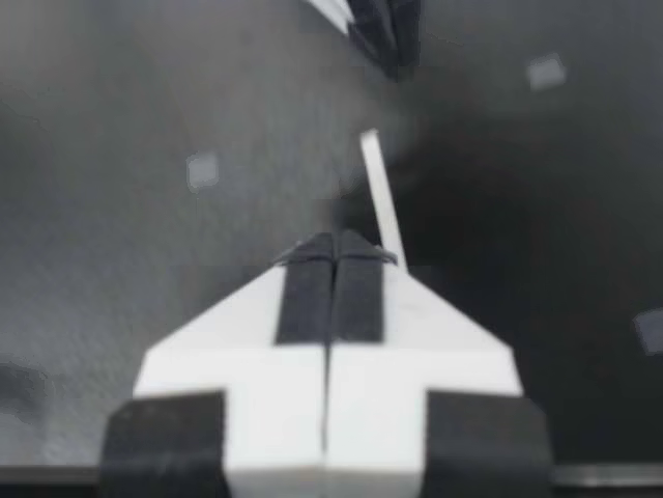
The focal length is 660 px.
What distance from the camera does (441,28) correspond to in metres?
0.433

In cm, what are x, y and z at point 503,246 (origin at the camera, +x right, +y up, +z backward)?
(8.9, 0.6, -33.6)

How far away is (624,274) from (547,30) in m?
0.177

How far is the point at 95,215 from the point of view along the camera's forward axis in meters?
0.417

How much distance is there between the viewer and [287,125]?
41.8 cm

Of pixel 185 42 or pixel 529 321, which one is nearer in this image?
pixel 529 321

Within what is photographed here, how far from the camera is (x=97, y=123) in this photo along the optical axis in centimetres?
46.6

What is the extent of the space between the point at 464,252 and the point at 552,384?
80 mm

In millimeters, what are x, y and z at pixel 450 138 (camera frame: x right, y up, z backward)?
(70, 69, -379)

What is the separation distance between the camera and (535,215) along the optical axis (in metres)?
0.340

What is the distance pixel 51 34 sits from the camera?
551 mm

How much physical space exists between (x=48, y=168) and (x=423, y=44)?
0.266m

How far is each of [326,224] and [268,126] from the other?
91 millimetres

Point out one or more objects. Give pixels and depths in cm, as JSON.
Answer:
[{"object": "stick", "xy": [382, 197], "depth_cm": 36.9}]

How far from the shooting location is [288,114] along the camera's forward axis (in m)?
0.423

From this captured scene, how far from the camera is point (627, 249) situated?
0.316 metres
